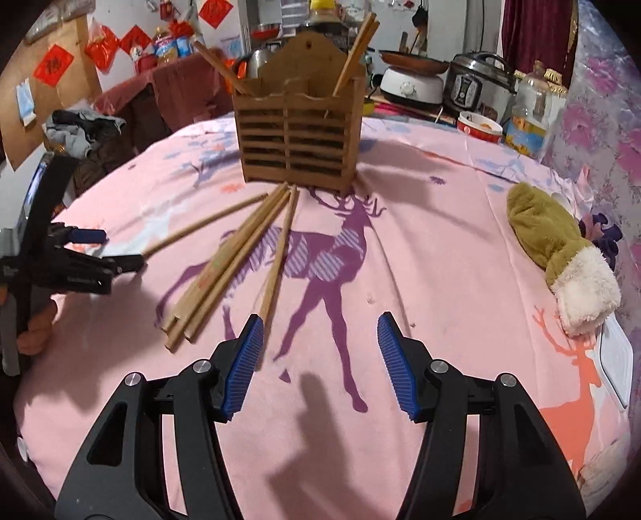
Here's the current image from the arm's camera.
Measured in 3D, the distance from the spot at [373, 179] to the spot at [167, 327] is 11.2 inches.
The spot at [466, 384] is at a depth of 2.5 inches.
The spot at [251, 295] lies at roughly 7.2 inches from the camera.
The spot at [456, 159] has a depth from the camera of 14.5 inches.
